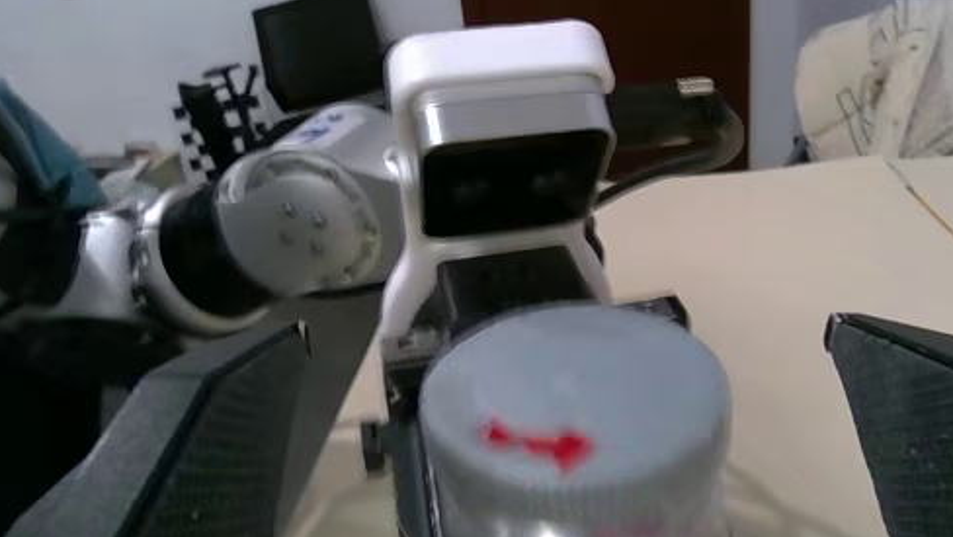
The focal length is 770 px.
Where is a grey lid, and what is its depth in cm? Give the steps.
Position in the image: (612, 387)
Opposite edges: (420, 413), (729, 413)
Apparent size = 729 - 420 = 309 px
True size ≈ 4.2 cm
Depth = focal length × true size / apparent size = 770 × 4.2 / 309 = 10.5 cm
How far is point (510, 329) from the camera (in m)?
0.122
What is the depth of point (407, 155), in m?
0.159
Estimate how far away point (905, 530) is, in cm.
8.5
